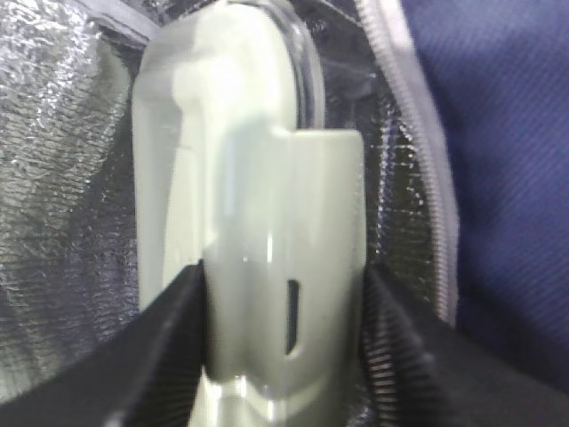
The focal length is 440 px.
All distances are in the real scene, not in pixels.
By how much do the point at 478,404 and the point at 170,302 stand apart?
0.061m

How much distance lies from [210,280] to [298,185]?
34 millimetres

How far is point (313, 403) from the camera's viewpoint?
4.13 inches

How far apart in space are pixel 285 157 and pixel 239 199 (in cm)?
1.6

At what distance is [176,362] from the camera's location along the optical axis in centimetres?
9.2

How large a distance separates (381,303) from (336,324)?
1.2 centimetres

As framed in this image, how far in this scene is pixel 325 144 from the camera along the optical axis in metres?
0.095

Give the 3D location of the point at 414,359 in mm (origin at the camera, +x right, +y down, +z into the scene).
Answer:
(23, 30, 80)

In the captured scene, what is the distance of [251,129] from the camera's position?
0.325 feet

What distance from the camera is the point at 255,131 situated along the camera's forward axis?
3.87 inches

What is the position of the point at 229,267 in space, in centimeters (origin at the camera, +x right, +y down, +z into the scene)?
(-1.4, 1.7, 10.4)

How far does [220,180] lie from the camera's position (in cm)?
10.3

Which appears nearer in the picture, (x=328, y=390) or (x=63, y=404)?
(x=63, y=404)

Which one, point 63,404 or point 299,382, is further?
point 299,382

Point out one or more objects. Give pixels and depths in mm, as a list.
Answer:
- lunch box (252,230): 100 mm

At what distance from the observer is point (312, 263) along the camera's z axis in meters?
0.098

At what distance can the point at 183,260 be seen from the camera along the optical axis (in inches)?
5.12
